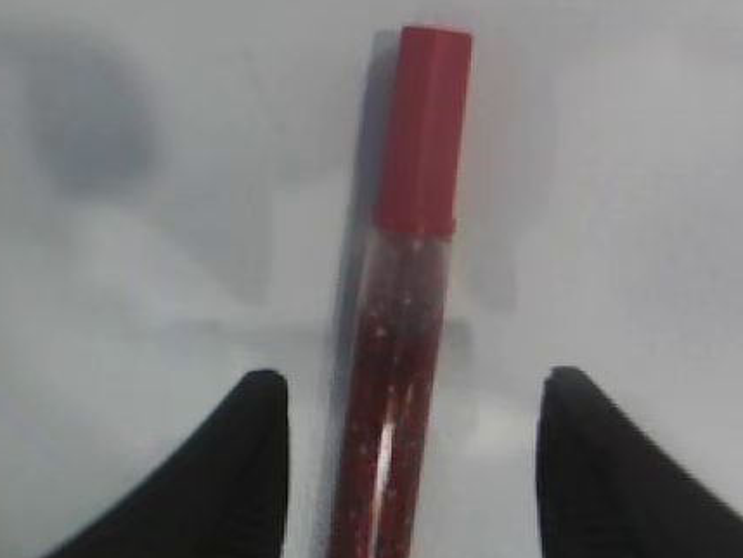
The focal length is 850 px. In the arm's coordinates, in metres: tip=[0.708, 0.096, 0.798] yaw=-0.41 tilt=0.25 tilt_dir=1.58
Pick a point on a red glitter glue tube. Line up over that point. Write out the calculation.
Red glitter glue tube: pixel (400, 338)
Going straight down, the gripper lands at: (423, 379)
Gap right in the image ~ -0.004 m
Gap up in the image ~ 0.007 m
Image right, in the arm's axes = (cos(yaw), sin(yaw)) = (cos(-0.41), sin(-0.41)) = (0.917, -0.399)
Image up, in the arm's axes = (-sin(yaw), cos(yaw)) = (0.399, 0.917)
Move = gap right * image right + gap up * image up = -0.004 * (0.917, -0.399) + 0.007 * (0.399, 0.917) = (-0.001, 0.008) m
Target = tip + move = (0.708, 0.096) + (-0.001, 0.008) = (0.707, 0.104) m
Distance to move = sqrt((-0.001)**2 + 0.008**2) = 0.008 m
Lined up before the move (within 0.02 m)? 0.008 < 0.02, so yes
